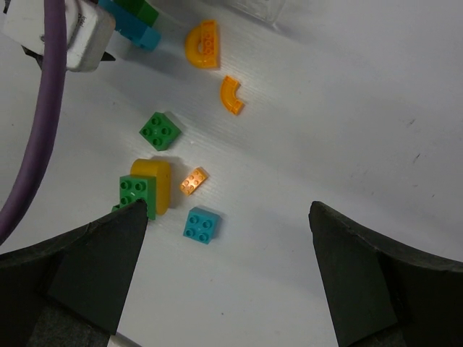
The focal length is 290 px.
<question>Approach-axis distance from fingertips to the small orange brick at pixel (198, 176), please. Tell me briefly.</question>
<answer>12.3 centimeters ahead.</answer>
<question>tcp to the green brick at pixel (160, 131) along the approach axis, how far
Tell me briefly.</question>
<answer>Still 15.4 centimeters.</answer>
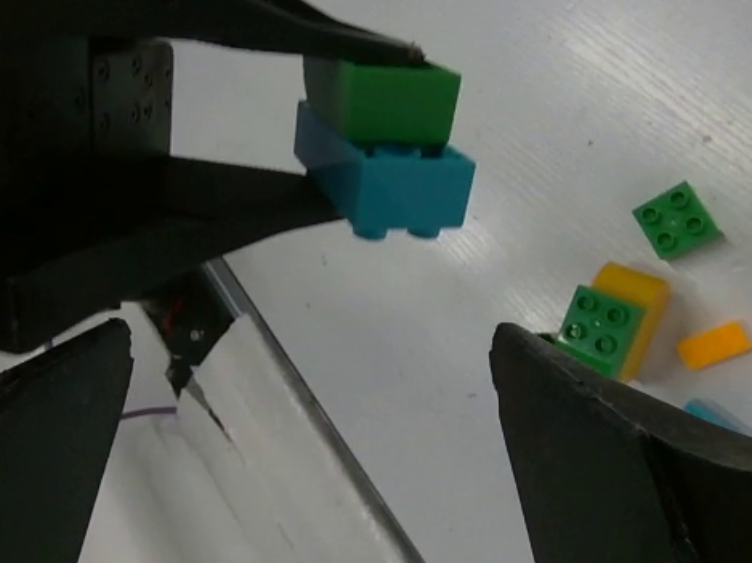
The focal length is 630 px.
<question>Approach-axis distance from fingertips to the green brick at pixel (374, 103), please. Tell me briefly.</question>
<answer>5.6 centimeters ahead.</answer>
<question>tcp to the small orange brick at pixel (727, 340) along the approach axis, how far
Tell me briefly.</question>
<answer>Still 9.5 centimeters.</answer>
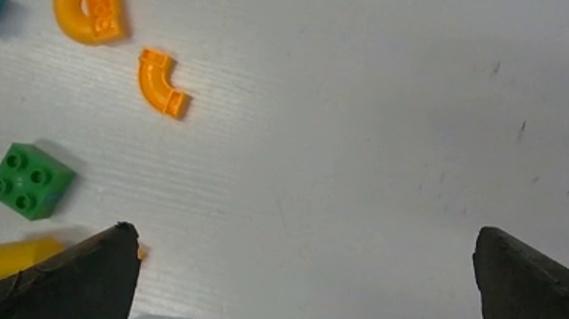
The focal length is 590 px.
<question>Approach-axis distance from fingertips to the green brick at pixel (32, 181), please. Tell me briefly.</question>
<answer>11.3 centimeters ahead.</answer>
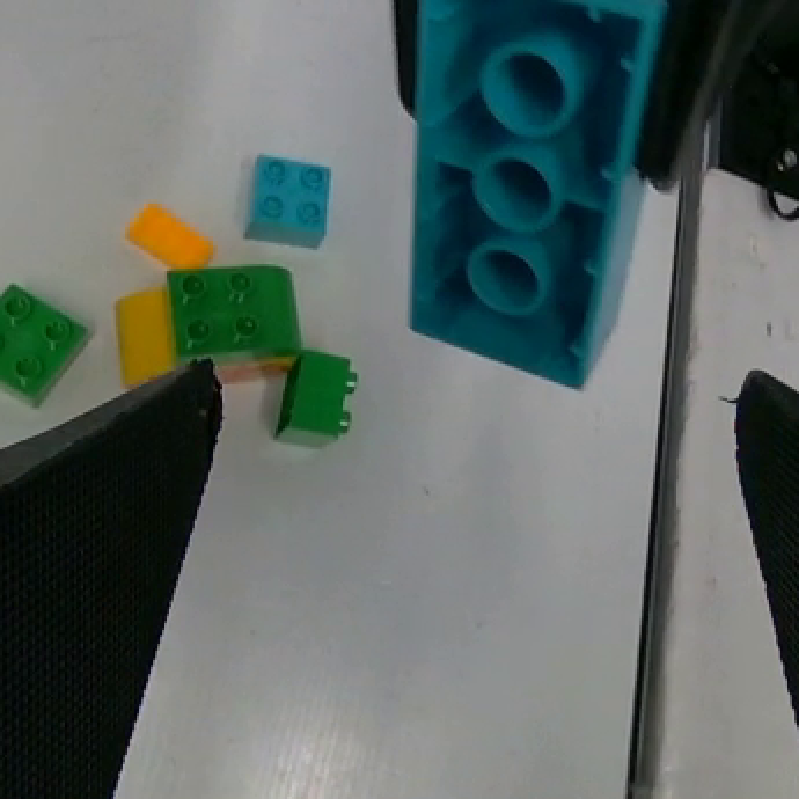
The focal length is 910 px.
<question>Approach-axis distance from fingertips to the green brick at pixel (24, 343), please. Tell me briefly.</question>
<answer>10.4 centimeters ahead.</answer>
